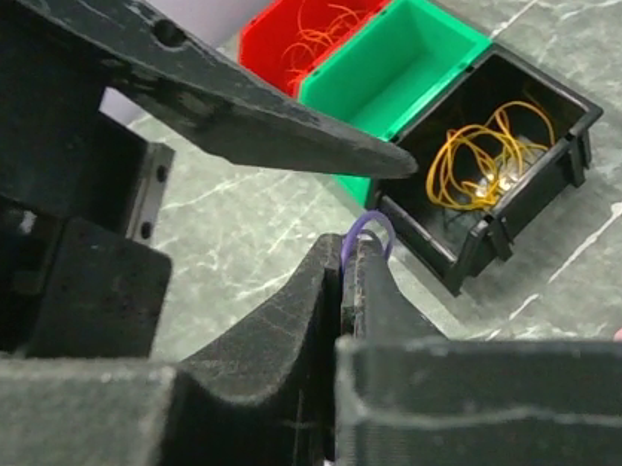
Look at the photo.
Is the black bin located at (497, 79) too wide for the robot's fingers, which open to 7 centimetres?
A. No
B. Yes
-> B
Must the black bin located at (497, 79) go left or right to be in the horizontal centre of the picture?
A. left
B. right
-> A
